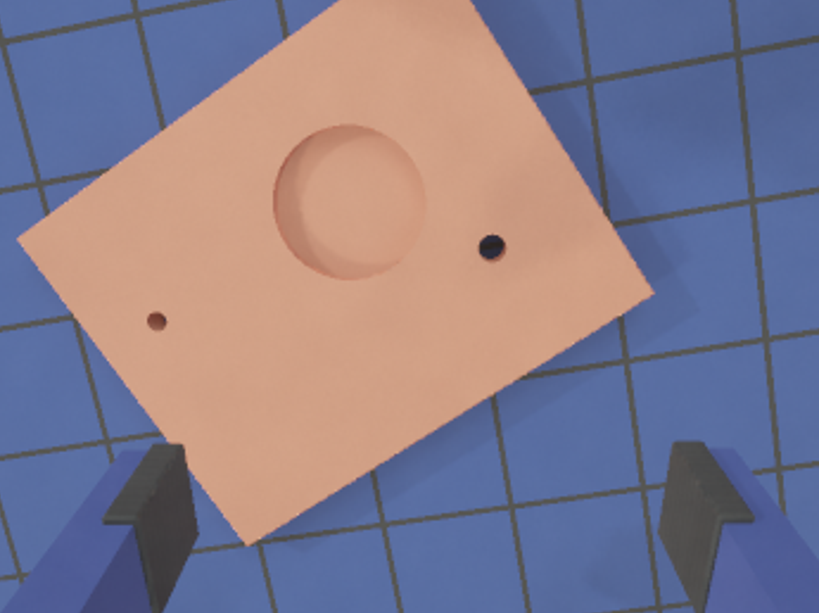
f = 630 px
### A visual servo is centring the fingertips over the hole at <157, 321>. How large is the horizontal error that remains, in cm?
8.1

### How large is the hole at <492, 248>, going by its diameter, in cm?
0.8

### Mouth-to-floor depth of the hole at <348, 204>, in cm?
0.4

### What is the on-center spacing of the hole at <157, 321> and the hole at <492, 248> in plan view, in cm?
9.5

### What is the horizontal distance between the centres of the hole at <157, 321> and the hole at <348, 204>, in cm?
6.3

